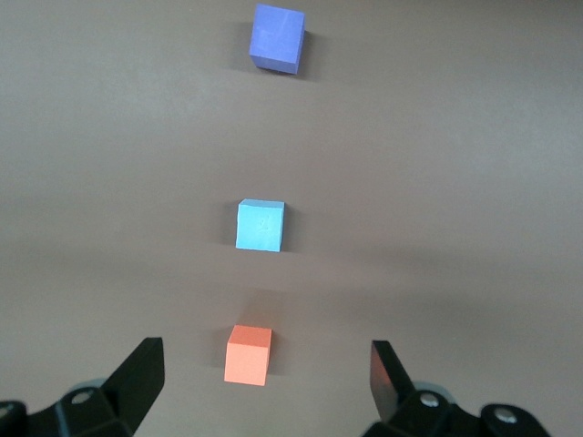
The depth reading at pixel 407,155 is 0.512 metres.
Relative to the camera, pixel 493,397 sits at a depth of 0.579 metres.
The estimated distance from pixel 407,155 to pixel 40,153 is 0.545 metres.
